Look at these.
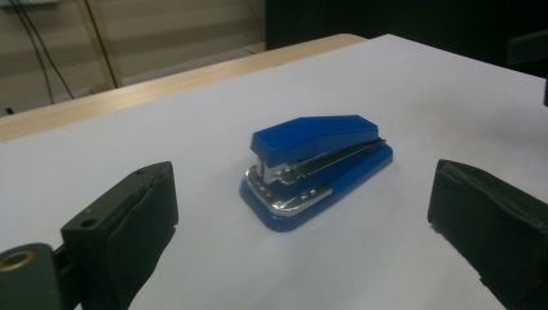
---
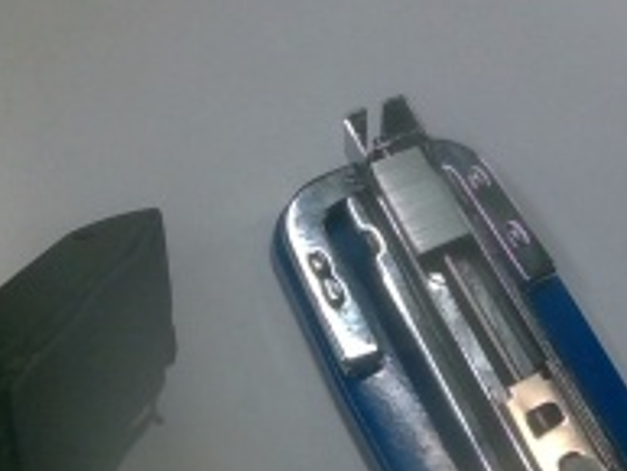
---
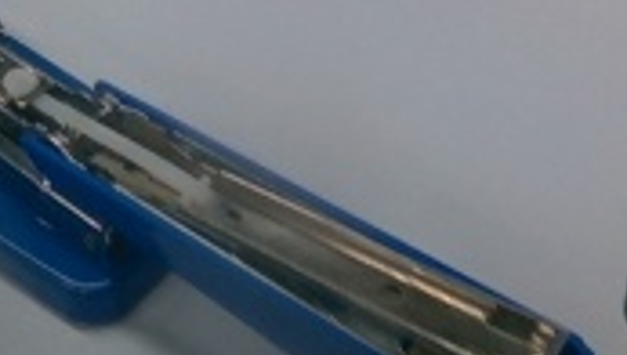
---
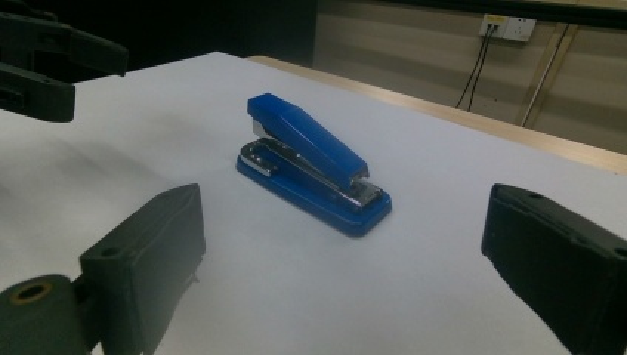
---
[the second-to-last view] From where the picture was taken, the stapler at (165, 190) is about 15cm away.
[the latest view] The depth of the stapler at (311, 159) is 23cm.
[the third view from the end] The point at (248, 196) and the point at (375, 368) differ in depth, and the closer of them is the point at (375, 368).
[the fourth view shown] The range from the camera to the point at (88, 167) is 28cm.
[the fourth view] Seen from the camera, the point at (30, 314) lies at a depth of 5cm.
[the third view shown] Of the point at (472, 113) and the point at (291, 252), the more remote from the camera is the point at (472, 113).
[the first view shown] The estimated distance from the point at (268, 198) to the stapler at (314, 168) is 4cm.
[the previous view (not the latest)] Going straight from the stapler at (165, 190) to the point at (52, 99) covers 4cm.
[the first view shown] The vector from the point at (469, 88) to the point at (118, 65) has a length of 135cm.
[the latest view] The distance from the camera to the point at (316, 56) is 166cm.
